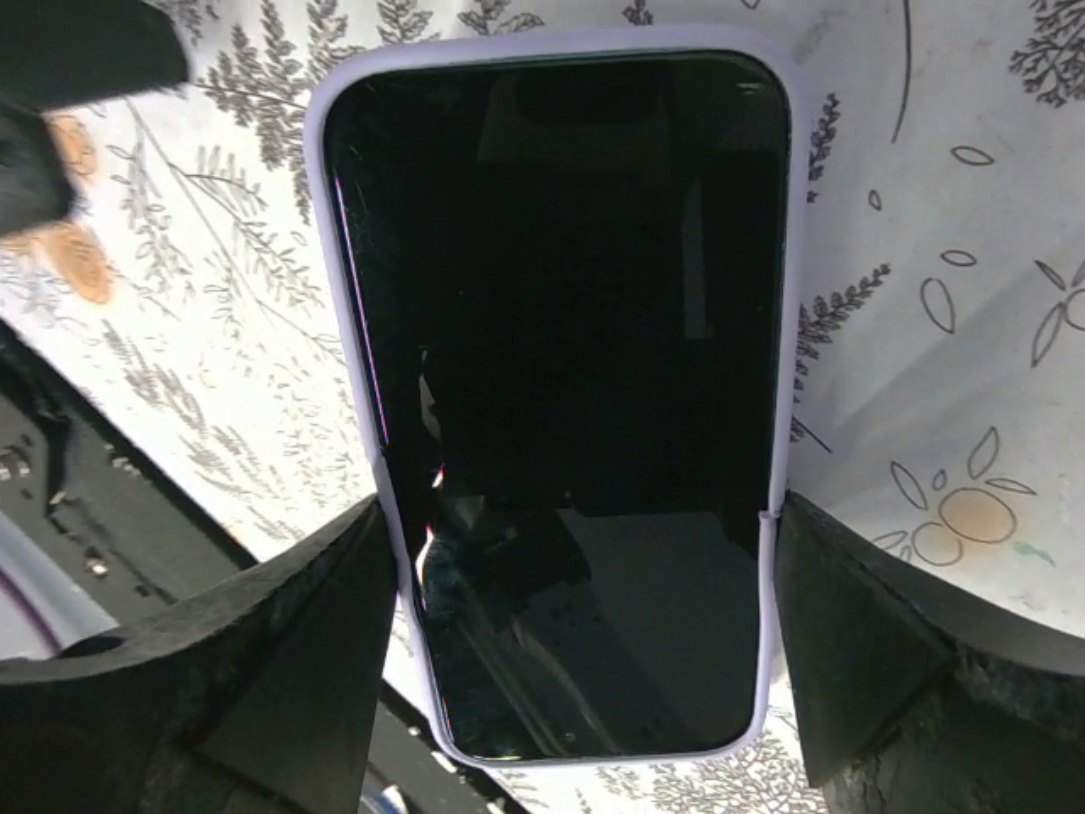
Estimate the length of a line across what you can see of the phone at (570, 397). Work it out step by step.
True span ~ 7.5 cm
Edge pixels: (356, 407), (791, 388)
Apparent span = sqrt((791 - 356)**2 + (407 - 388)**2) = 435 px
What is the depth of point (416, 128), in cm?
10.7
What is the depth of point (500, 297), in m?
0.119
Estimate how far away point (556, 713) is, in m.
0.159
